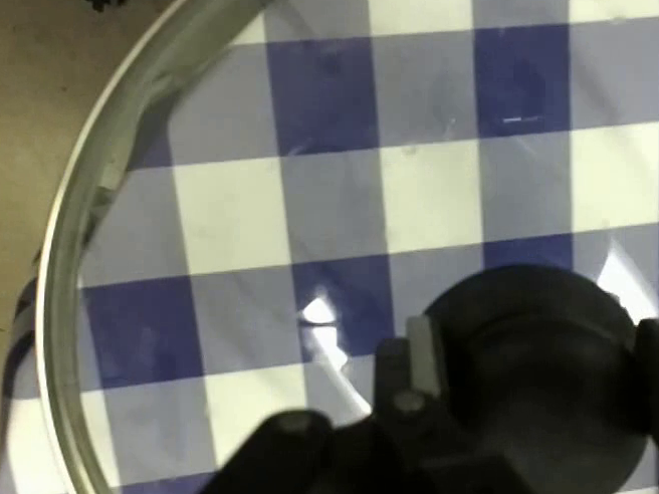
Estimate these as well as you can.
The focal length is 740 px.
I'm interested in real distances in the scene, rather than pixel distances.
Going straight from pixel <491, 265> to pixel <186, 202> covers 0.129 m.
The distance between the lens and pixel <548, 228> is 0.311 m.
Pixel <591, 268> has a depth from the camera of 0.317 m.
